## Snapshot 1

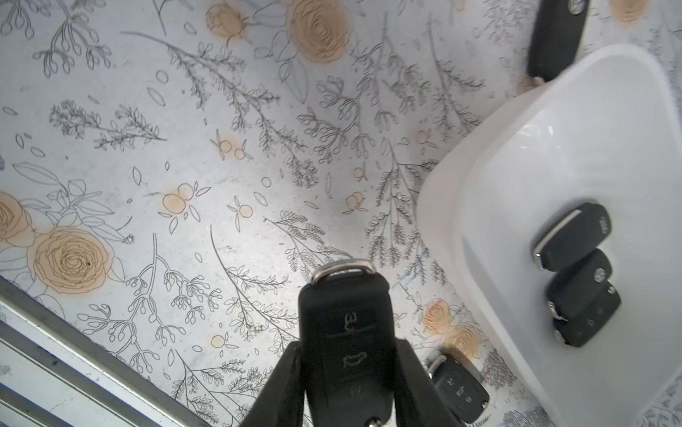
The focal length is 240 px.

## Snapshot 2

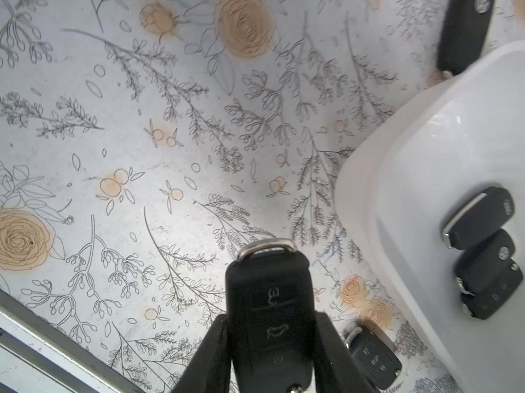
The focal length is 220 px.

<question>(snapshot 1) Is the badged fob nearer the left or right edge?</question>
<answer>Right</answer>
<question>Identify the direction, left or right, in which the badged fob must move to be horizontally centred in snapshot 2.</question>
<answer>Left</answer>
